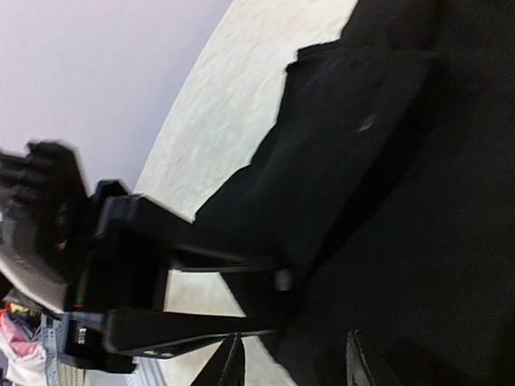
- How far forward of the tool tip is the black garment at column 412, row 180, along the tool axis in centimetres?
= 8.2
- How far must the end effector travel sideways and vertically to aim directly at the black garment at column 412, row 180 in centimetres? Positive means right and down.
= (+6.4, -2.5)
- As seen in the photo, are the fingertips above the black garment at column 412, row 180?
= no
